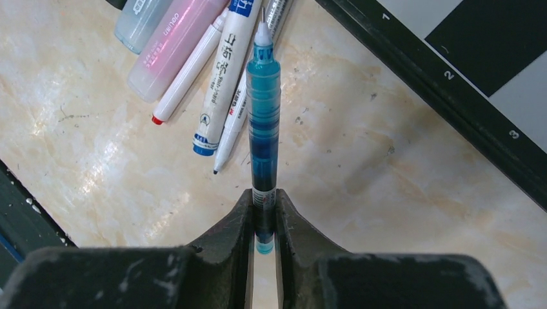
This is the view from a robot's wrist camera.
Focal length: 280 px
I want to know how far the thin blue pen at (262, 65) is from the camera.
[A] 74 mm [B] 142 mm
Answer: [A] 74 mm
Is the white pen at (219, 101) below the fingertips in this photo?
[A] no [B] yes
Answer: [A] no
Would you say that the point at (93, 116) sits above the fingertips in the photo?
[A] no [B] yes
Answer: [B] yes
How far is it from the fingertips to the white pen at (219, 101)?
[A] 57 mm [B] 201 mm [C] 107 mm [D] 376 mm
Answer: [A] 57 mm
